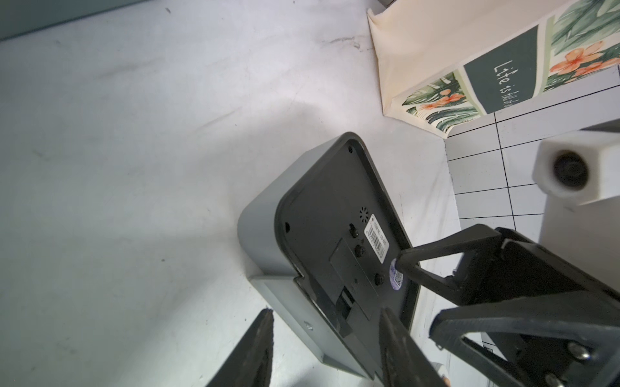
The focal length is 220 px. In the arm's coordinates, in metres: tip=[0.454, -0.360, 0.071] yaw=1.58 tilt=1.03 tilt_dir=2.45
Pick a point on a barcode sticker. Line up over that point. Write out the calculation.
Barcode sticker: at (373, 231)
Where the gripper would land: (274, 304)
Gap right in the image ≈ 0.068 m
Gap up in the image ≈ 0.039 m
Image right, in the arm's axes = (cos(yaw), sin(yaw)) = (cos(1.58), sin(1.58)) = (-0.009, 1.000)
Image up, in the arm's axes = (-sin(yaw), cos(yaw)) = (-1.000, -0.009)
Move = gap right × image right + gap up × image up = 0.068 × (-0.009, 1.000) + 0.039 × (-1.000, -0.009) = (-0.040, 0.068) m
Target = tip + move = (0.454, -0.360) + (-0.040, 0.068) = (0.414, -0.292) m
Distance to move = √((-0.040)² + 0.068²) = 0.079 m
Lined up already (within 0.02 m)? 0.079 ≥ 0.02, so no
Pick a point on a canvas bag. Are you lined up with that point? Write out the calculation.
Canvas bag: at (470, 57)
Where the gripper would land: (274, 304)
Gap right in the image ≈ 0.163 m
Gap up in the image ≈ 0.208 m
Image right, in the arm's axes = (cos(yaw), sin(yaw)) = (cos(1.58), sin(1.58)) = (-0.009, 1.000)
Image up, in the arm's axes = (-sin(yaw), cos(yaw)) = (-1.000, -0.009)
Move = gap right × image right + gap up × image up = 0.163 × (-0.009, 1.000) + 0.208 × (-1.000, -0.009) = (-0.209, 0.161) m
Target = tip + move = (0.454, -0.360) + (-0.209, 0.161) = (0.245, -0.199) m
Distance to move = √((-0.209)² + 0.161²) = 0.264 m
Lined up (within 0.02 m)? 0.264 ≥ 0.02, so no
